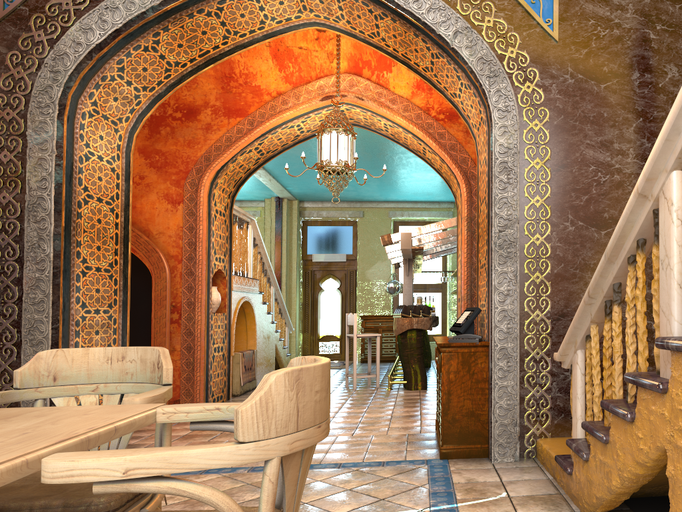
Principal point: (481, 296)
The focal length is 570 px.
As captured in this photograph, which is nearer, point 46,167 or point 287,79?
point 46,167

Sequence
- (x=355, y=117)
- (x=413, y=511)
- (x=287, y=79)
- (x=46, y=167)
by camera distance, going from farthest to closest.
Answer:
(x=355, y=117), (x=287, y=79), (x=46, y=167), (x=413, y=511)

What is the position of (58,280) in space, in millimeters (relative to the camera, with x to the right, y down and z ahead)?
(-3460, -135, 4683)

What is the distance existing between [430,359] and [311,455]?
12107mm

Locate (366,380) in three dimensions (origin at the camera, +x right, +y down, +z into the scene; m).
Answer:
(-2.17, 1.65, 11.20)

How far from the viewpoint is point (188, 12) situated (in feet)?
16.5

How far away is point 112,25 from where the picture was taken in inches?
185

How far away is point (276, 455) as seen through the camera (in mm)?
1387

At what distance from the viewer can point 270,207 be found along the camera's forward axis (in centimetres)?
1523

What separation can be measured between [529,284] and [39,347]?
13.3 ft

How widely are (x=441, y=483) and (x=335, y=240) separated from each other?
41.0 ft

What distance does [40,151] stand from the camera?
4616mm

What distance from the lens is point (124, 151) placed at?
5691mm

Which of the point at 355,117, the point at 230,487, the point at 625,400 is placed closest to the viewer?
the point at 625,400

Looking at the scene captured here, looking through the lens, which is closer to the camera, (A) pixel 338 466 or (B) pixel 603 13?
(A) pixel 338 466

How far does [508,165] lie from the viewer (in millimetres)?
4994

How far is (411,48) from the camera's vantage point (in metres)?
5.62

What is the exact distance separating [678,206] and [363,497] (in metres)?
2.91

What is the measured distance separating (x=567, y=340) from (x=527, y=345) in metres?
1.14

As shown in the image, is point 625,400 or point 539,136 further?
point 539,136

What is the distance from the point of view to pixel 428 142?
8.21 metres

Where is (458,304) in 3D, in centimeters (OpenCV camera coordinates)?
(-30, 12, 895)

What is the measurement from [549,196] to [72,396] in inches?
150
